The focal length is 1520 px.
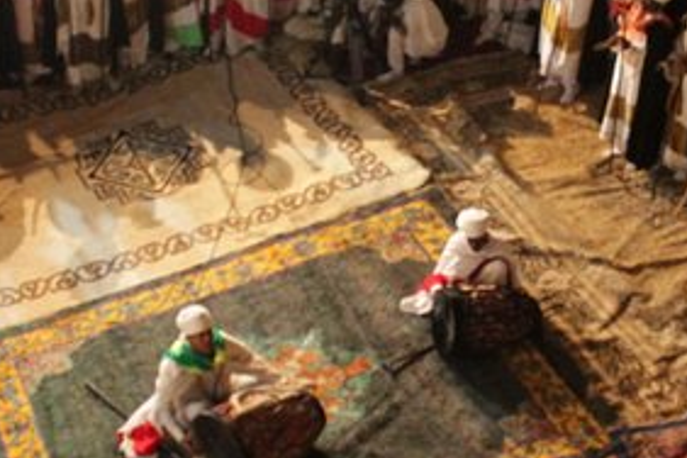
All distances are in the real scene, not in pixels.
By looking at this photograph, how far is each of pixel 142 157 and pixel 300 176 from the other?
3.93ft

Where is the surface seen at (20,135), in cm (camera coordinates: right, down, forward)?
(-240, -71, 1163)

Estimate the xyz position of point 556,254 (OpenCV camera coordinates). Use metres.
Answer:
(1.50, 0.18, 10.65)

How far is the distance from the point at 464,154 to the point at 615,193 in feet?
3.95

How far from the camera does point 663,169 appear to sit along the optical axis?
37.1 ft

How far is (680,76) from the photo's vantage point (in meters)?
10.7

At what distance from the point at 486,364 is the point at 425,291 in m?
0.66

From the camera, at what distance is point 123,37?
12.1 metres

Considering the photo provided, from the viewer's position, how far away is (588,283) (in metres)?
10.4

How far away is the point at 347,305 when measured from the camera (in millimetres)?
10233

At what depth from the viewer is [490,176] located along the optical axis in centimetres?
1134

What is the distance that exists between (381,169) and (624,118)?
187cm

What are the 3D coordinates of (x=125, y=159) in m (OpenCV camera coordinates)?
(-1.61, -0.52, 11.47)

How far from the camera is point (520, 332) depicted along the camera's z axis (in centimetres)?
974

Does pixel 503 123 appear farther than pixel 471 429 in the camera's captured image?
Yes

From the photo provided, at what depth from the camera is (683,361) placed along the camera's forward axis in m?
9.83

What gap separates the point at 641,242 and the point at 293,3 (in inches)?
149

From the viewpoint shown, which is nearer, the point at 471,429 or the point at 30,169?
the point at 471,429

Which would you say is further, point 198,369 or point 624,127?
point 624,127

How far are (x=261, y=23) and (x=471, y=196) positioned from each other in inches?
97.2

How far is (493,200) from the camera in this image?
36.5ft
